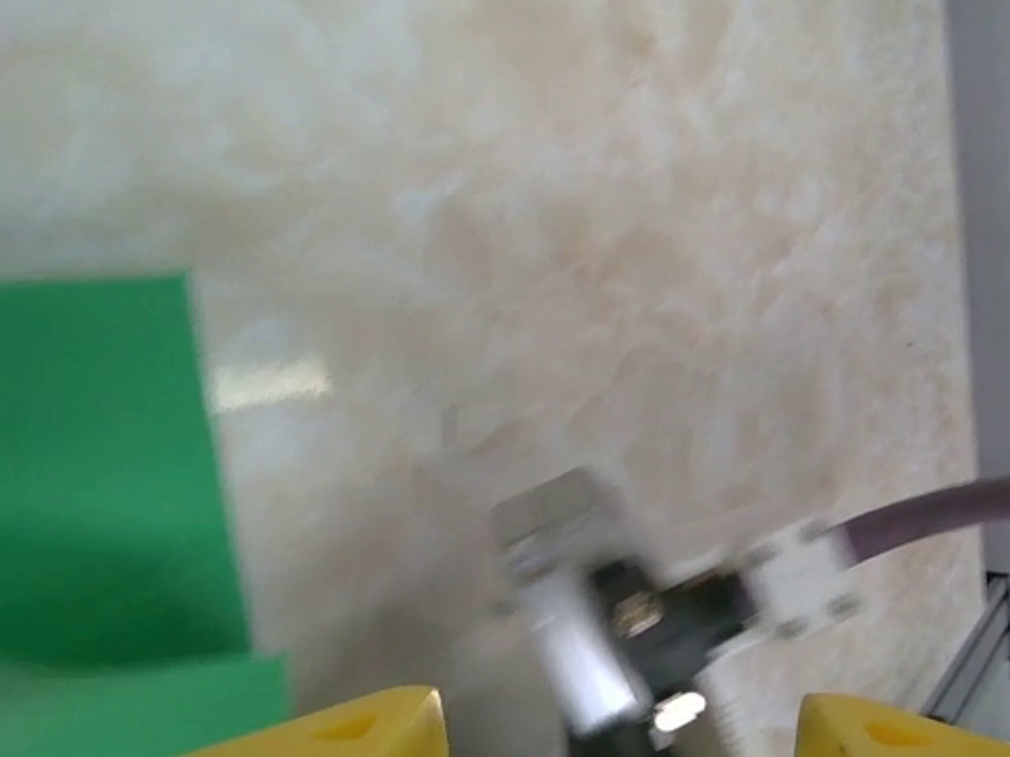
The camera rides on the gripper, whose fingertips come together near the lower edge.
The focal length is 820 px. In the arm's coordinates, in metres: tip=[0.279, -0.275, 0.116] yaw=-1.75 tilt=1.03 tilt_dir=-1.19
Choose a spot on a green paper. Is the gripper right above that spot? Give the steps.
Green paper: pixel (96, 523)
Spot straight below the gripper: (171, 614)
Offset right in the picture ~ -0.012 m
Offset up in the picture ~ 0.018 m
Picture right, in the arm's axes = (cos(yaw), sin(yaw)) = (cos(-1.75), sin(-1.75)) = (-0.178, -0.984)
Picture up, in the arm's axes = (-sin(yaw), cos(yaw)) = (0.984, -0.178)
Move = offset right * picture right + offset up * picture up = -0.012 * (-0.178, -0.984) + 0.018 * (0.984, -0.178) = (0.020, 0.009) m
New position = tip + move = (0.279, -0.275) + (0.020, 0.009) = (0.299, -0.266) m
Distance to move = sqrt(0.020**2 + 0.009**2) = 0.022 m
Lined up (within 0.02 m)? 0.022 >= 0.02, so no
